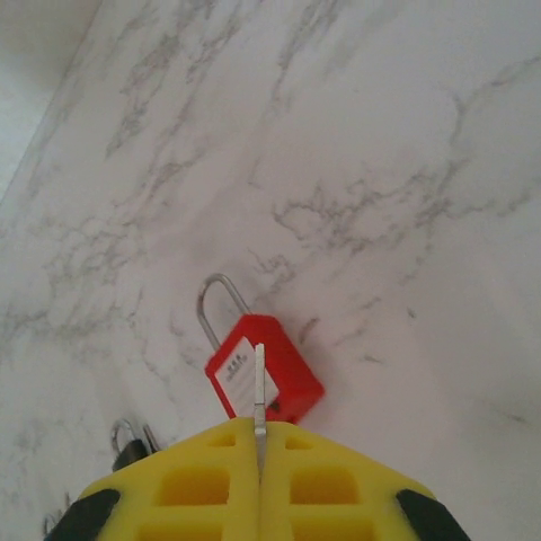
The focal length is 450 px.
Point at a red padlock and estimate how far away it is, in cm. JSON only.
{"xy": [293, 389], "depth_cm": 17.3}
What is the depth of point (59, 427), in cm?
37.6
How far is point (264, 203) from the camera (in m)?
0.225
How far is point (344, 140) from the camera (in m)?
0.192
